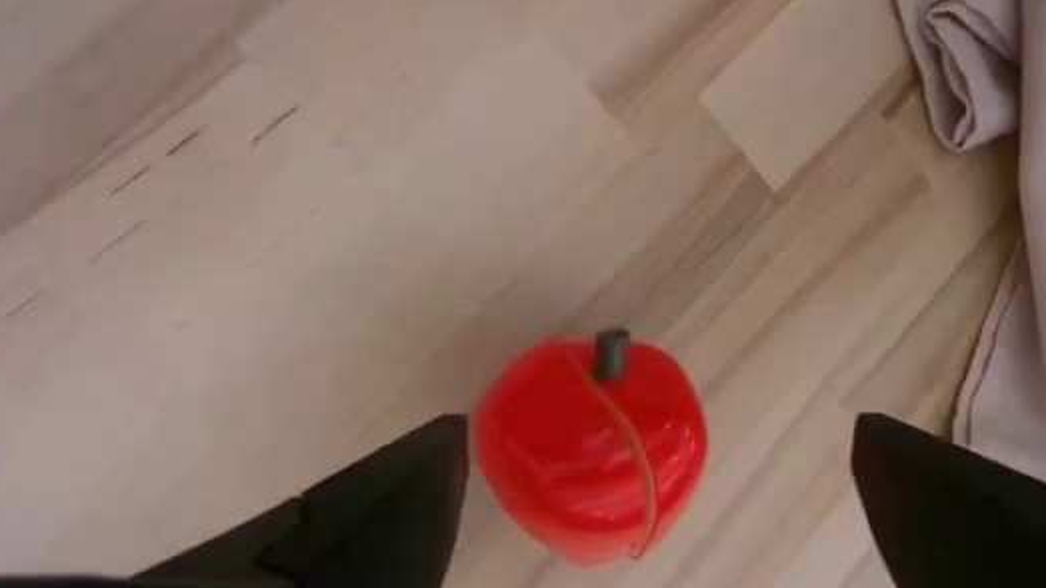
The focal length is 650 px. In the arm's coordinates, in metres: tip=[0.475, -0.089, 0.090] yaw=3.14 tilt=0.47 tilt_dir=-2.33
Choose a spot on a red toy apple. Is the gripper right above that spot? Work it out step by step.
Red toy apple: pixel (589, 433)
Where the gripper would land: (586, 402)
Offset right in the image ≈ 0.000 m
Offset up in the image ≈ -0.007 m
Image right, in the arm's axes = (cos(yaw), sin(yaw)) = (cos(3.14), sin(3.14)) = (-1.000, 0.002)
Image up, in the arm's axes = (-sin(yaw), cos(yaw)) = (-0.002, -1.000)
Move = offset right × image right + offset up × image up = 0.000 × (-1.000, 0.002) + (-0.007) × (-0.002, -1.000) = (0.000, 0.007) m
New position = tip + move = (0.475, -0.089) + (0.000, 0.007) = (0.475, -0.082) m
Distance to move = √(0.000² + 0.007²) = 0.007 m
Lined up (within 0.02 m)? 0.007 < 0.02, so yes
